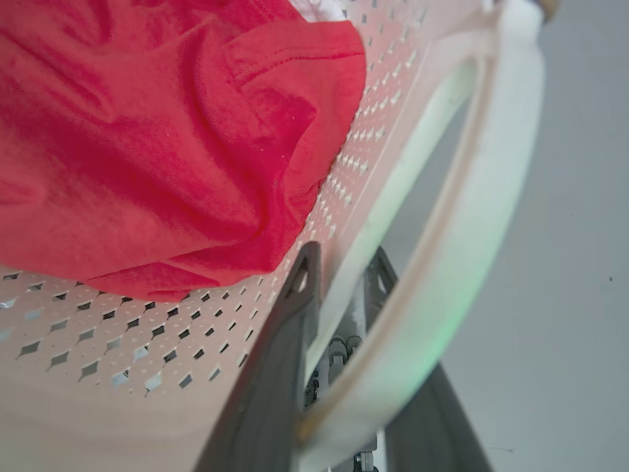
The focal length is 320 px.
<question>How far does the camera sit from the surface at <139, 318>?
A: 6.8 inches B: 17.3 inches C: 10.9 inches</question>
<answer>A</answer>
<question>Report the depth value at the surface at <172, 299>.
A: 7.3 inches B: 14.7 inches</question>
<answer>A</answer>
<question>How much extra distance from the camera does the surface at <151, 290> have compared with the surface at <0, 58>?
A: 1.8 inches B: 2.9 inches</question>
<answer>A</answer>
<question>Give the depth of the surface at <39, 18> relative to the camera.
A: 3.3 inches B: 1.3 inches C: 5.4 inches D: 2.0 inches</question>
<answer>C</answer>
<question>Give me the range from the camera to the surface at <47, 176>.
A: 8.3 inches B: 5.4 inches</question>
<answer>B</answer>
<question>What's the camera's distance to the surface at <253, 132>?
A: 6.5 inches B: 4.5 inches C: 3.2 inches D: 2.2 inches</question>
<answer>A</answer>
